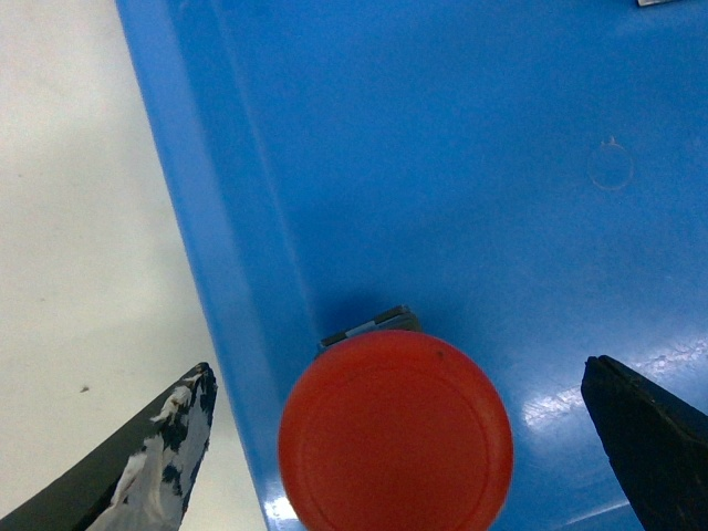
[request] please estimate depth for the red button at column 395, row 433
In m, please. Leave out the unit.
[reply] 0.077
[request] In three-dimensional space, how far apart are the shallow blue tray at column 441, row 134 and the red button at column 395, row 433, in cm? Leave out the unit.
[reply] 11.3
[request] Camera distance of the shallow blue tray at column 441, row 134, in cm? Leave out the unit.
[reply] 15.7
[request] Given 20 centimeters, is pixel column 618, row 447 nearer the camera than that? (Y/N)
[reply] Y
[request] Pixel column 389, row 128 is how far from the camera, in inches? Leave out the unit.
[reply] 6.2
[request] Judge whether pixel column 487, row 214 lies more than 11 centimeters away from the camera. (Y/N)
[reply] Y
